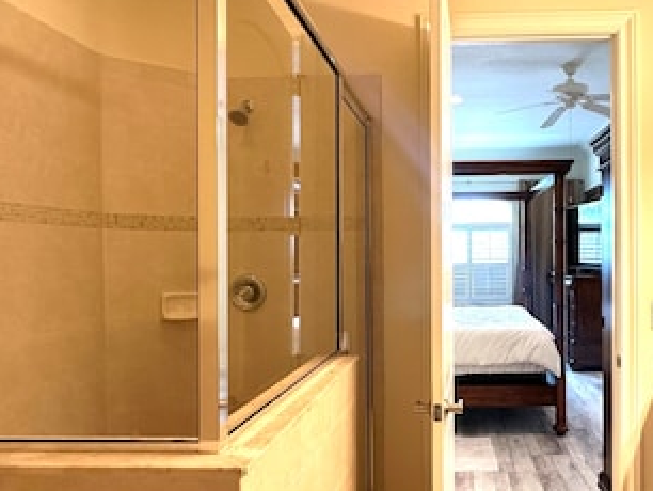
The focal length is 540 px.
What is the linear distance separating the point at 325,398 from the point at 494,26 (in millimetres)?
1710

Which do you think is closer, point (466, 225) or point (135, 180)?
point (135, 180)

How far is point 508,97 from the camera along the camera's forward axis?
429cm

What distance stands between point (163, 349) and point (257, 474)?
4.87ft

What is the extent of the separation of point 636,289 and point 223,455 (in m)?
1.86

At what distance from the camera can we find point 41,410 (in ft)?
6.78

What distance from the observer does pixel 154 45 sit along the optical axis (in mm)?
2487

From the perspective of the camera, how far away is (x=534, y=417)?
13.7ft

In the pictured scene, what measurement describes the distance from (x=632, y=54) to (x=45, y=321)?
251 cm

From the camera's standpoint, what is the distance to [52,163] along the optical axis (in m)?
2.22

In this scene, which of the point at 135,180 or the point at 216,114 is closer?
the point at 216,114

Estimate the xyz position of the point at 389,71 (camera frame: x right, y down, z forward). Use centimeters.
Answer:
(30, -76, 240)

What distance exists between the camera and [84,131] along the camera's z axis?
7.75 feet

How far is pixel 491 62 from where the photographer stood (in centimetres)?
351

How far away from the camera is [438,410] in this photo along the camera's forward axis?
5.12 ft

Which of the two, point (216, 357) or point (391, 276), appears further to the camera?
point (391, 276)

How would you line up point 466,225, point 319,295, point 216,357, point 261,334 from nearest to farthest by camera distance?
point 216,357, point 261,334, point 319,295, point 466,225

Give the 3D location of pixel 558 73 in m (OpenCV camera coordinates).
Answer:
(1.70, -1.25, 3.70)

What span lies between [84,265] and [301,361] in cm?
101

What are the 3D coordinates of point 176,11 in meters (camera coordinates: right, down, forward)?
(-0.59, -0.98, 2.49)

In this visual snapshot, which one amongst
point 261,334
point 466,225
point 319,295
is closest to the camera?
point 261,334

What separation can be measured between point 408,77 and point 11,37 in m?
1.41

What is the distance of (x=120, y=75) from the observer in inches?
96.8
